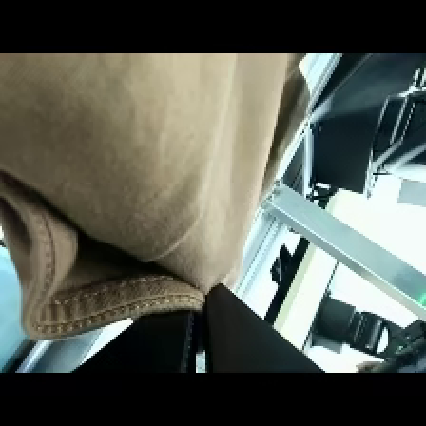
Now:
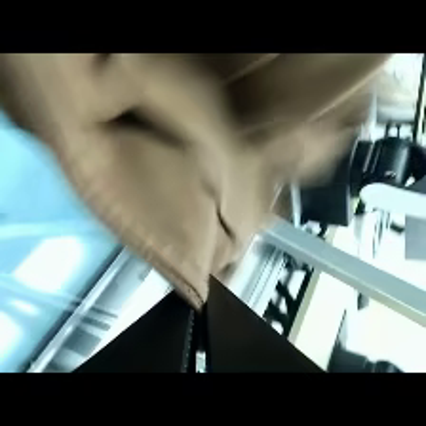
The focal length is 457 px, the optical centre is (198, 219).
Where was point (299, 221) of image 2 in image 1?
[308, 183]
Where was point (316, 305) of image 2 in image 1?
[314, 266]
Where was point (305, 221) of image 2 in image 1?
[314, 183]
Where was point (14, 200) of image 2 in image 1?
out of view
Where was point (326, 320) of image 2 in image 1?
[319, 277]
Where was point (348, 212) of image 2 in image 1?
[367, 178]
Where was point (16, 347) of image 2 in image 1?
out of view
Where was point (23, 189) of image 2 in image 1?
out of view
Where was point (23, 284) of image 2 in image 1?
out of view
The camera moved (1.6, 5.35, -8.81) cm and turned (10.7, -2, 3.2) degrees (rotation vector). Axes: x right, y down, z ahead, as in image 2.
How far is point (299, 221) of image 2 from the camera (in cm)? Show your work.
Match in image 1: (308, 183)
Lens distortion: small
With the camera's turn undone = (308, 183) rotated by (-10.7, 2, -3.2) degrees = (325, 262)
Parallax in y = 262 − 221 = 41 px
Pixels from centre = 262 − 219 = 43 px
Depth = (focal length × move down − pixels from centre × move ahead) ÷ parallax = (457 × 5.35 − 43 × (-8.81)) ÷ 41 = (2444.95 − (-378.83)) ÷ 41 = 2823.78 ÷ 41 = 68.9 cm
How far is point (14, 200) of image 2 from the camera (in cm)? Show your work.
Match in image 1: out of view, so can't triangulate
Estimated depth ≈ 25.4 cm
